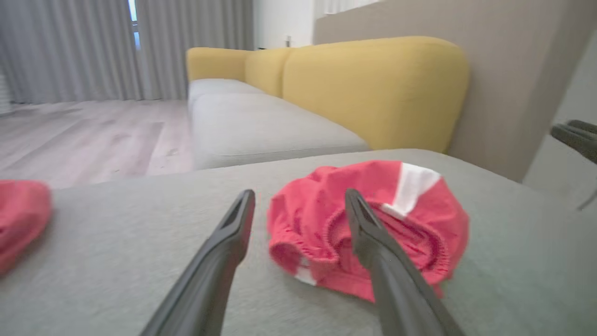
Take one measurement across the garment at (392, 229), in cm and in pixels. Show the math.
Real size ≈ 17.4 cm
Edges: (270, 239), (468, 223)
Apparent size = sqrt((468 - 270)^2 + (239 - 223)^2) = 199 px
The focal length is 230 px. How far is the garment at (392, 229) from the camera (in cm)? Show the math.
Depth = focal length * real size / apparent size = 230 * 17.4 / 199 = 20.1 cm
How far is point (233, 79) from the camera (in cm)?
258.9
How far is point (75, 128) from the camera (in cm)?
178.2
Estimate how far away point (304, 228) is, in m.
0.206
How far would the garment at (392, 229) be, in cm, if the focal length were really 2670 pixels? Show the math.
Depth = focal length * real size / apparent size = 2670 * 17.4 / 199 = 233.5 cm
